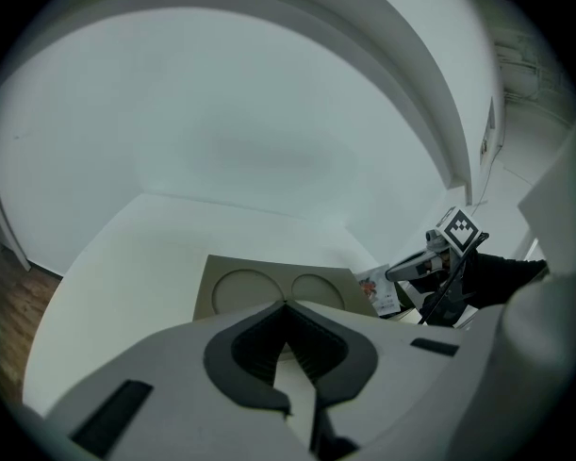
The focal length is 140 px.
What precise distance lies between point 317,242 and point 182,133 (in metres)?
0.500

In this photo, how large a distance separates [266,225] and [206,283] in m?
0.287

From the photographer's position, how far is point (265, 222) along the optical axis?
42.9 centimetres

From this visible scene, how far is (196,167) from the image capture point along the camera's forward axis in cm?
34.5

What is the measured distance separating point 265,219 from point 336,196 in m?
0.300

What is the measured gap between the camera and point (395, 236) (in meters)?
0.890

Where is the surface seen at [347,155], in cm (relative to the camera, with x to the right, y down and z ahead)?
(21.4, -27.1, 45.7)

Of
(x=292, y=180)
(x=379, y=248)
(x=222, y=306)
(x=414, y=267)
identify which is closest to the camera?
(x=222, y=306)

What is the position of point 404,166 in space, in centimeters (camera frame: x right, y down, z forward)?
(58.1, -32.0, 56.1)

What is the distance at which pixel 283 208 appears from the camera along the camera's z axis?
1.672ft

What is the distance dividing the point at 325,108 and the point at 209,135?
346 millimetres

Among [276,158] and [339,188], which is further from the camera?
[339,188]

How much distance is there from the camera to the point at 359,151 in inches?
18.13

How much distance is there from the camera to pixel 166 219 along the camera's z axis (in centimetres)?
27.4

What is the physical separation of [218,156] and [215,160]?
1.4 cm

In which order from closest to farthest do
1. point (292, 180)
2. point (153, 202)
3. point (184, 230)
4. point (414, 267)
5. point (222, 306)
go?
point (222, 306) < point (414, 267) < point (184, 230) < point (153, 202) < point (292, 180)

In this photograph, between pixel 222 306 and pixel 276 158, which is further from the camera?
pixel 276 158

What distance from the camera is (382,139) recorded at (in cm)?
45.4

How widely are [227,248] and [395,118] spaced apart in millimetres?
760

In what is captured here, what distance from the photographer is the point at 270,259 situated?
0.992 feet

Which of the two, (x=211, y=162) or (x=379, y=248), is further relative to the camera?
(x=379, y=248)

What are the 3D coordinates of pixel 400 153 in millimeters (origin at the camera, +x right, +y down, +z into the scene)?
(515, -355, 510)

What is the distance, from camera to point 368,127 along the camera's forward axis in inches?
16.30
